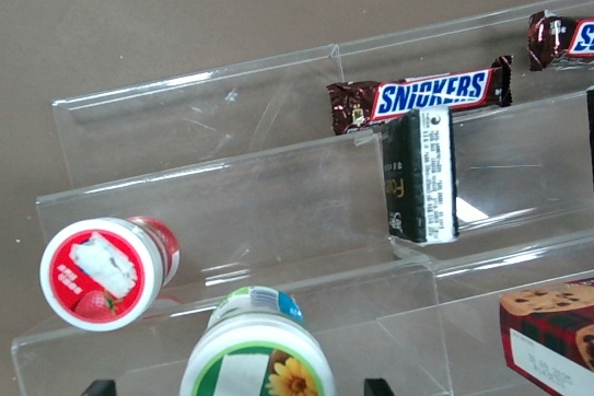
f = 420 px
### Is the red-lidded bottle @ (x=105, y=269) inside a full-height crop that spans from the image's right edge to the gripper?
No

### If you faced the camera, which of your ears, left or right, would be farther from the red-lidded bottle @ (x=105, y=269)?
Left

